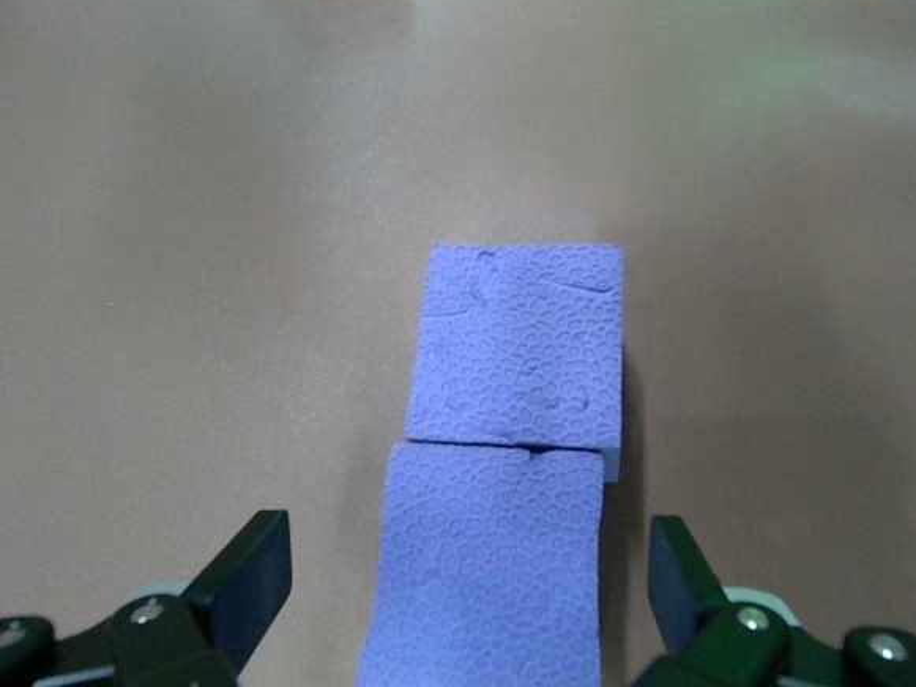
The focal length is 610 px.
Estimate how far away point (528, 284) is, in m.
0.180
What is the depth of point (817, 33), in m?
0.319
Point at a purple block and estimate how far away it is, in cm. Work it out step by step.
Location: (489, 561)
Edge pixels: (378, 564), (596, 566)
Apparent size = √((596 − 378)² + (566 − 564)²) = 218 px
Actual size ≈ 5.4 cm
Distance = focal length × actual size / apparent size = 610 × 5.4 / 218 = 15.1 cm
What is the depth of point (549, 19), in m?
0.313
